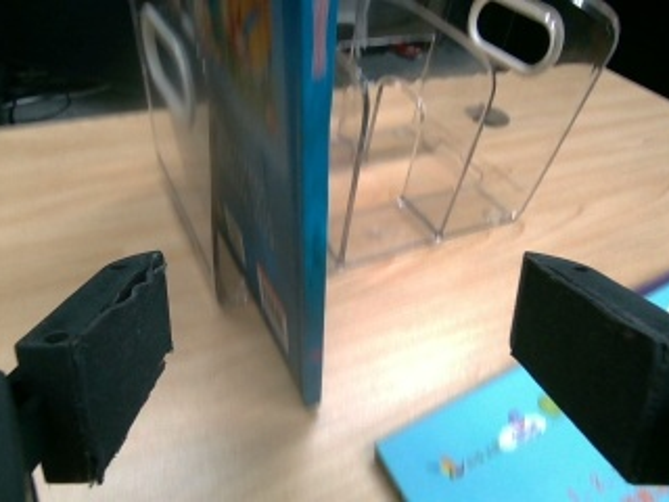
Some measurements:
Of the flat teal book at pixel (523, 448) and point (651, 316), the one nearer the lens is point (651, 316).
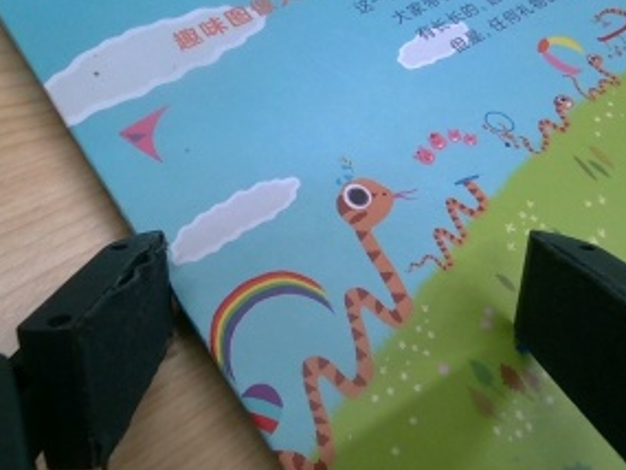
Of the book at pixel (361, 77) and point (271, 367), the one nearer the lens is point (271, 367).
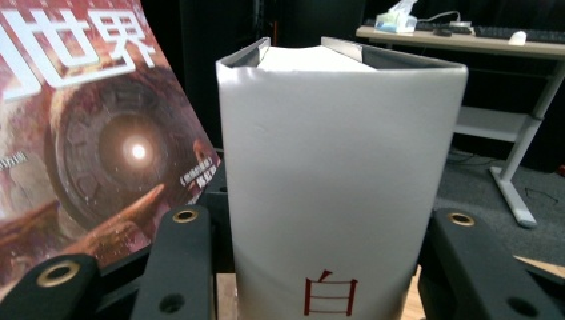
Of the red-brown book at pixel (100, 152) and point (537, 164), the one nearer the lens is the red-brown book at pixel (100, 152).
